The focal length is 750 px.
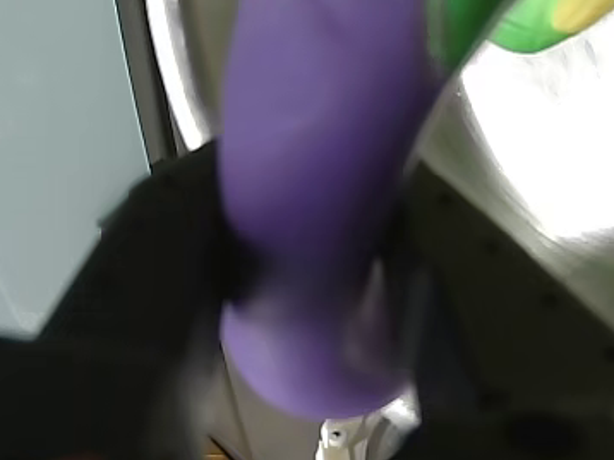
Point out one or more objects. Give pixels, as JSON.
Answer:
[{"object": "brinjal", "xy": [326, 153]}]

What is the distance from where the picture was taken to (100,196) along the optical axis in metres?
0.454

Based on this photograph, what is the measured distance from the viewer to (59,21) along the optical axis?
393mm

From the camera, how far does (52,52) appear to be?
398 mm

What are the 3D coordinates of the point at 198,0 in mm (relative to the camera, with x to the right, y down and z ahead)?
(-32, -65, 204)

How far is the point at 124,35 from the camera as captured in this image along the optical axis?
1.359ft

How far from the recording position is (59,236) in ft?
1.470

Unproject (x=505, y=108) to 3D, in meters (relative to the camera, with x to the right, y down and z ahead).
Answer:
(0.066, -0.041, 0.241)

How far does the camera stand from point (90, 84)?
0.421 m

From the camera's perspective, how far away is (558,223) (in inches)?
9.49

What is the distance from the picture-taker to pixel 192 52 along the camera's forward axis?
21.2 centimetres
